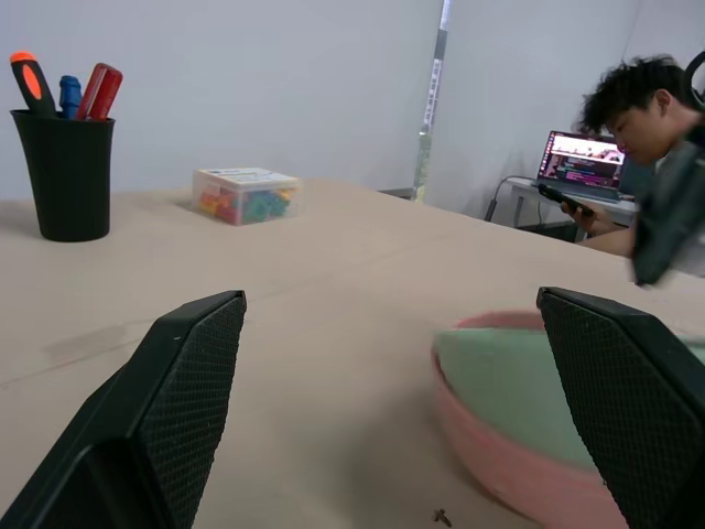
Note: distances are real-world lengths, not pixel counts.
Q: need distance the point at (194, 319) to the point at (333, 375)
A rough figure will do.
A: 221 mm
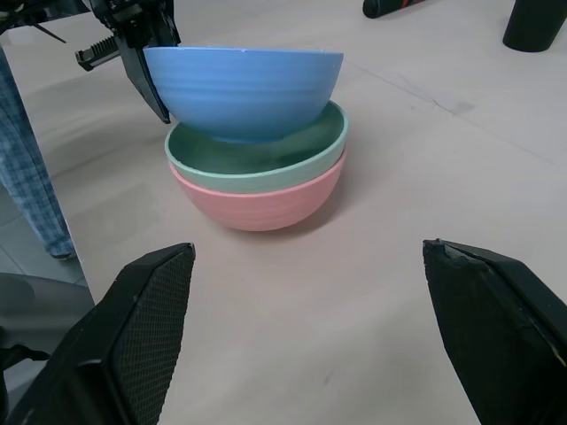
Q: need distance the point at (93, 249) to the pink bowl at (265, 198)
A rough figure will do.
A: 170 mm
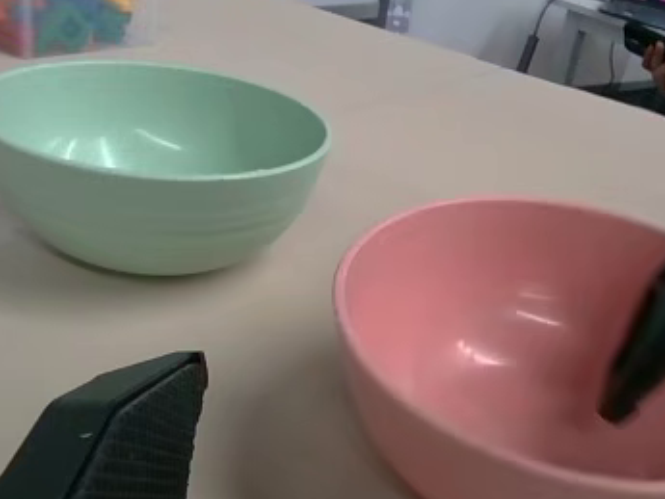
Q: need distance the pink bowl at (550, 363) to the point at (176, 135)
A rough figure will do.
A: 214 mm
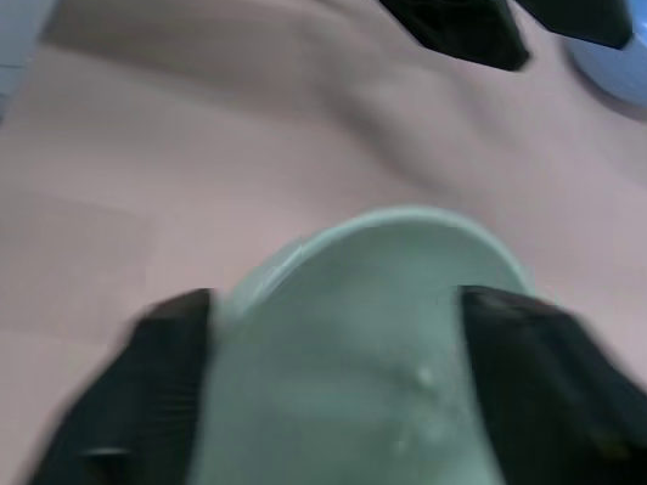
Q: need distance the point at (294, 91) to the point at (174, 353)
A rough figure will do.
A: 211 mm
